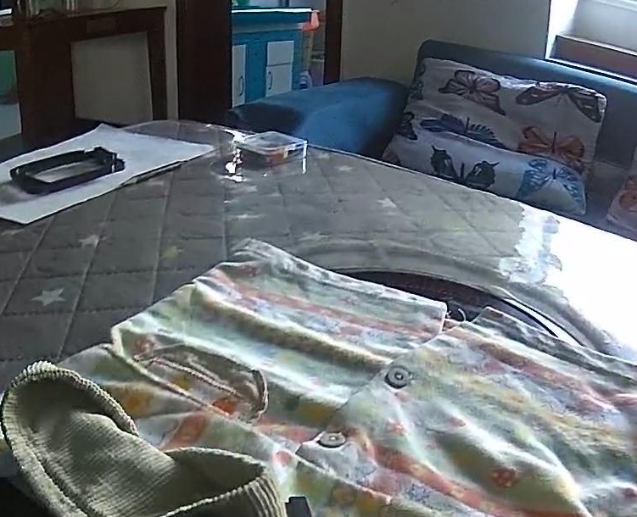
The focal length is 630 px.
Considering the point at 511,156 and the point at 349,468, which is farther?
the point at 511,156

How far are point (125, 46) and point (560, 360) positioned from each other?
2967 mm

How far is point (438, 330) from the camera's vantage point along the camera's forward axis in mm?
407

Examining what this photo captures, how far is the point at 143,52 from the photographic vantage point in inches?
112.81

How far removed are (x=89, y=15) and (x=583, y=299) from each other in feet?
8.755

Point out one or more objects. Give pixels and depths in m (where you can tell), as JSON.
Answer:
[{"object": "grey quilted star-patterned table cover", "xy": [58, 283], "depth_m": 0.438}, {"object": "ribbed plain-green collar band", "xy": [126, 453]}]

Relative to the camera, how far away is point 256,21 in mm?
3407

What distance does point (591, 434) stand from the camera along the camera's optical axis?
313 millimetres

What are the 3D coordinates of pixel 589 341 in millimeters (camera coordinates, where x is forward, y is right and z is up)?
(412, 191, -52)

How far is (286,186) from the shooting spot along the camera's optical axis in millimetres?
654

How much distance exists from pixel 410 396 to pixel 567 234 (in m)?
0.336

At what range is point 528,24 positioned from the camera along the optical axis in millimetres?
1951

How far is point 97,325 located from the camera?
0.387m

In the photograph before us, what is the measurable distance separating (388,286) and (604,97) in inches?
63.15

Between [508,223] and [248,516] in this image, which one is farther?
[508,223]

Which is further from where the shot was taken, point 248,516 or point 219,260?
point 219,260

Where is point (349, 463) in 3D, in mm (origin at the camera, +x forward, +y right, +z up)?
(284, 16, -95)

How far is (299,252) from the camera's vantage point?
501 mm
